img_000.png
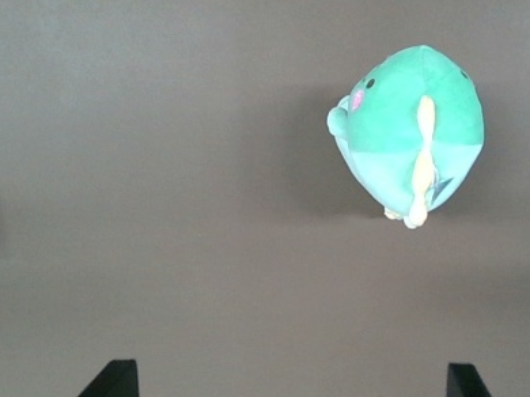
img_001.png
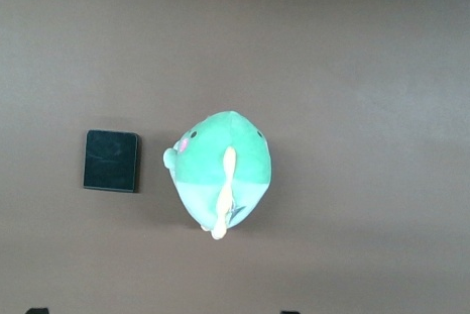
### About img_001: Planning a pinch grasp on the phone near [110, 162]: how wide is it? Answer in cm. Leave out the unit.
8

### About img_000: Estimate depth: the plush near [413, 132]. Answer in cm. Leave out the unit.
36

